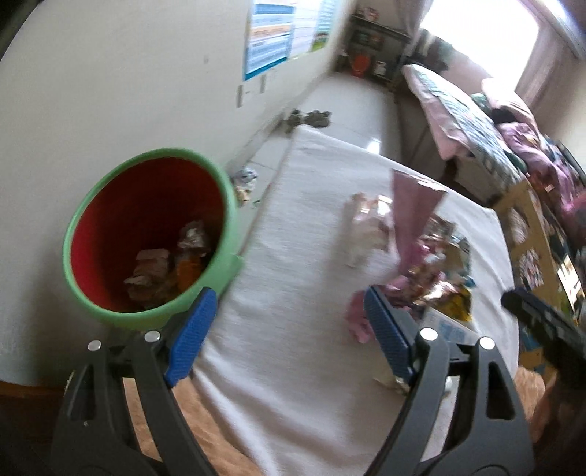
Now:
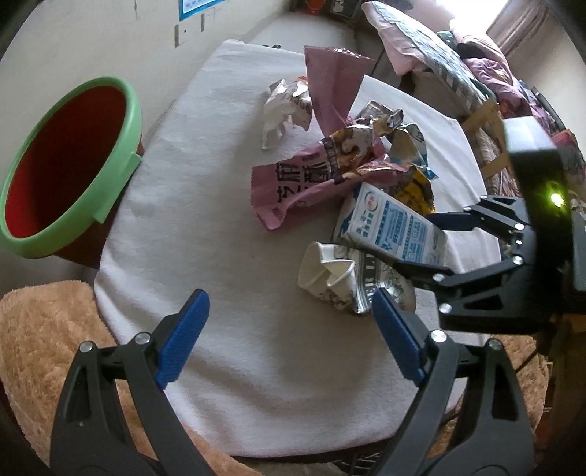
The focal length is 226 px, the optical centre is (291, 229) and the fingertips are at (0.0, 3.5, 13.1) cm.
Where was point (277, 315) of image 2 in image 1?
[355, 400]
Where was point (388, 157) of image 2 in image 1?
[444, 274]
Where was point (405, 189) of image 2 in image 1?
[451, 300]
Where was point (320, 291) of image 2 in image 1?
[387, 381]
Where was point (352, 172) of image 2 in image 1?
[421, 299]
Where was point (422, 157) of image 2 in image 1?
[466, 268]
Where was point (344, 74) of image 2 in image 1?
[422, 205]
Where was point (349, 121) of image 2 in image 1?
[419, 244]
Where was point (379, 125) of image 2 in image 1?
[439, 245]
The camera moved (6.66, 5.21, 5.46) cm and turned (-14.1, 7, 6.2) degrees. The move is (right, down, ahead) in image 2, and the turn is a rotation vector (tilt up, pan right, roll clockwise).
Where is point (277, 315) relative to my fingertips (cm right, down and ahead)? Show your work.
Same point in image 1: (355, 400)
Lens distortion: too large to triangulate
Depth ≈ 16.7 cm
Right of the camera ≈ -1.1 cm
Down from the camera ≈ 6.7 cm
From the fingertips = (right, down, depth) - fingertips = (-1.1, 6.7, 16.7) - (0.0, 3.5, 13.1) = (-1.1, 3.2, 3.6) cm
Between the fingers? no
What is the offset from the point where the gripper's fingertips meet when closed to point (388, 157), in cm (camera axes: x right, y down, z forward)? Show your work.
Same point in image 1: (444, 274)
Lens distortion: too large to triangulate
Depth ≈ 22.3 cm
Right of the camera ≈ 10.6 cm
Down from the camera ≈ -8.0 cm
From the fingertips = (right, down, depth) - fingertips = (10.6, -8.0, 22.3) - (0.0, 3.5, 13.1) = (10.6, -11.5, 9.2) cm
Between the fingers? no
